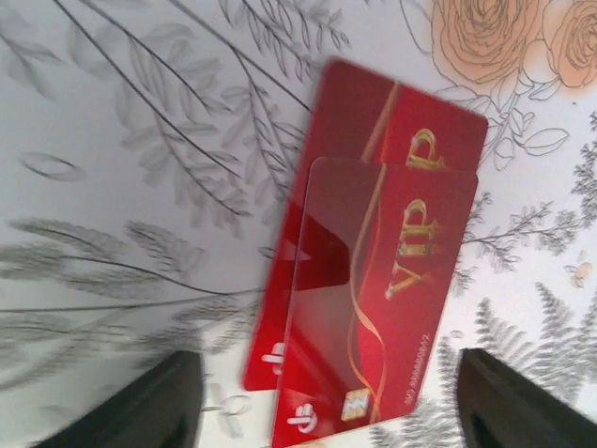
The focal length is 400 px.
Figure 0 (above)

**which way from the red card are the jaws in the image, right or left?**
left

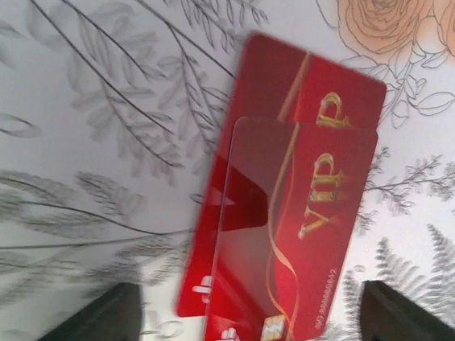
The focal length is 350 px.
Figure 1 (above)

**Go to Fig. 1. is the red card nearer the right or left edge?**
right

